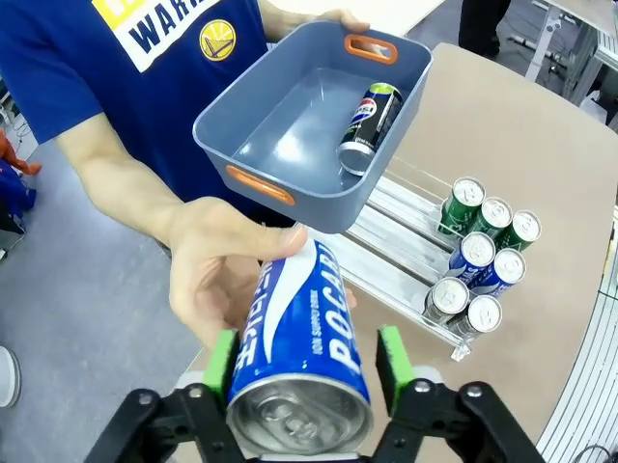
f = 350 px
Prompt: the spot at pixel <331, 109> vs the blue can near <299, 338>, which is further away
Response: spot at pixel <331, 109>

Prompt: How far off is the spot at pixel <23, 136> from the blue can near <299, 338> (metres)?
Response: 3.669

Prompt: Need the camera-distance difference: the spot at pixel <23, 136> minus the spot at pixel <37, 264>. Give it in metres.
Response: 0.649

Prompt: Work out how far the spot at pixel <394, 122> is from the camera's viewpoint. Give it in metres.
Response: 0.347

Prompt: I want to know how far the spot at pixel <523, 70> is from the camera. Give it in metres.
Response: 1.961

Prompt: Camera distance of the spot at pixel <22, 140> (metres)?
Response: 2.370

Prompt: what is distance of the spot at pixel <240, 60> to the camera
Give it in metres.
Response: 0.482

